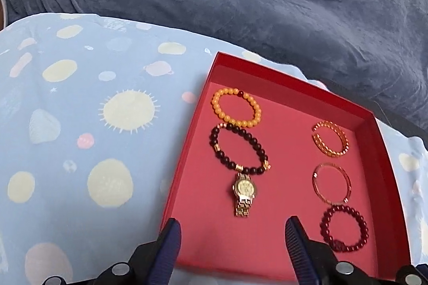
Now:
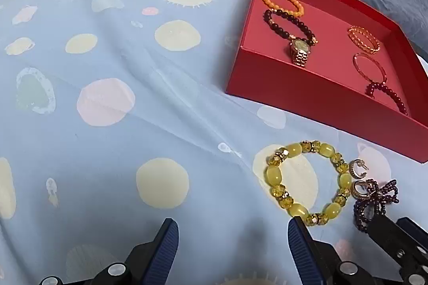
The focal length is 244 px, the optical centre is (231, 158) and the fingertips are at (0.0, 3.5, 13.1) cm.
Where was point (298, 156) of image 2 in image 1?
out of view
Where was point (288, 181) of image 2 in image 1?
out of view
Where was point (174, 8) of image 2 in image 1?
[110, 135]
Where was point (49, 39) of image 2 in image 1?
out of view
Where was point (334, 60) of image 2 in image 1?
[290, 183]
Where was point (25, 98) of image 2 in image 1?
out of view
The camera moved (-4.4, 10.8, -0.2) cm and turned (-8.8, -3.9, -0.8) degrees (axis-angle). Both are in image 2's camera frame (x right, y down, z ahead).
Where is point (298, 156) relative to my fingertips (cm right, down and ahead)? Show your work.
In image 1: out of view, so can't triangulate
Depth by eye: about 18.3 cm
Right of the camera = (x - centre x) * depth / focal length = (298 - 231) * 18.3 / 244 = 5.0 cm
Down from the camera = (y - centre y) * depth / focal length = (156 - 158) * 18.3 / 244 = -0.1 cm
Offset = (right, down, depth) - fingertips = (5.0, -0.1, 18.3) - (0.0, 3.5, 13.1) = (5.0, -3.6, 5.2) cm
Is that point where the fingertips would close? no
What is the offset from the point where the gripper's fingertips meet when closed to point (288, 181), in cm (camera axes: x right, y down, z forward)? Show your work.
In image 1: out of view, so can't triangulate
Depth by eye: about 17.1 cm
Right of the camera = (x - centre x) * depth / focal length = (288 - 231) * 17.1 / 244 = 4.0 cm
Down from the camera = (y - centre y) * depth / focal length = (181 - 158) * 17.1 / 244 = 1.6 cm
Offset = (right, down, depth) - fingertips = (4.0, 1.6, 17.1) - (0.0, 3.5, 13.1) = (4.0, -1.9, 4.0) cm
Is that point where the fingertips would close? no
